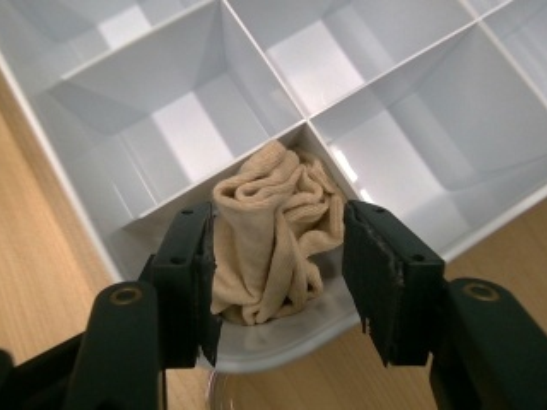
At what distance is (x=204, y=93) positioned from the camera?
19.3 cm

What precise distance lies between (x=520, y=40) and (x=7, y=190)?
28.3 centimetres

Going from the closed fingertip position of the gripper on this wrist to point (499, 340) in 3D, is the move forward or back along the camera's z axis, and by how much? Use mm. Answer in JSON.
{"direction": "back", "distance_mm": 57}

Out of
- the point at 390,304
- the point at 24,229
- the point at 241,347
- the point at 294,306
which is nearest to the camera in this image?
the point at 390,304

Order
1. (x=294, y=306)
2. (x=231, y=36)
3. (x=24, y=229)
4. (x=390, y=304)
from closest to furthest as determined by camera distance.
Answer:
(x=390, y=304), (x=294, y=306), (x=231, y=36), (x=24, y=229)

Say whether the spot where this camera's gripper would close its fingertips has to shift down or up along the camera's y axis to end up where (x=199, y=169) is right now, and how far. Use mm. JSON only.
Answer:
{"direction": "up", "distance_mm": 24}

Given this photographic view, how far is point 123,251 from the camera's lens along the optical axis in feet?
0.371

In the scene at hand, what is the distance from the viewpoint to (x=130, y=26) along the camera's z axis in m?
0.198

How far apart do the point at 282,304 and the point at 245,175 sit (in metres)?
0.051

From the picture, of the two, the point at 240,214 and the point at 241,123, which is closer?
the point at 240,214

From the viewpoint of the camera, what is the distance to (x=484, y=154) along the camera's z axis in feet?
0.582

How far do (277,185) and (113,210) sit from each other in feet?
0.193

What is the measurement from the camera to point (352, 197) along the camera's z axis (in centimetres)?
13.8

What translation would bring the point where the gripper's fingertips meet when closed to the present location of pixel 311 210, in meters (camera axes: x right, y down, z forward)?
(0.013, -0.004, 0.028)

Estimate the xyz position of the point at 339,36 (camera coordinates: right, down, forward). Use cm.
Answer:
(3.5, -9.1, 20.4)

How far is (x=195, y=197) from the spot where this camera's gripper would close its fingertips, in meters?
0.033

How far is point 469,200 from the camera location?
0.186m

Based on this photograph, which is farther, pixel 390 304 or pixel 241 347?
pixel 241 347

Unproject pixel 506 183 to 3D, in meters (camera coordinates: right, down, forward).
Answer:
(0.098, -0.009, 0.163)

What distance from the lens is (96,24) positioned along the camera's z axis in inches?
7.64

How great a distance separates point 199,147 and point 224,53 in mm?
47

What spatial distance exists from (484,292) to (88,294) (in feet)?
0.556

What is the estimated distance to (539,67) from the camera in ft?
0.679

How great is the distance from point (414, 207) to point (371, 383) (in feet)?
0.283

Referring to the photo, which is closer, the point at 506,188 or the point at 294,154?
the point at 294,154

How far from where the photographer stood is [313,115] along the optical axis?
137mm

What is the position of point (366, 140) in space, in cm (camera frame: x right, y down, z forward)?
(4.7, -3.3, 19.4)
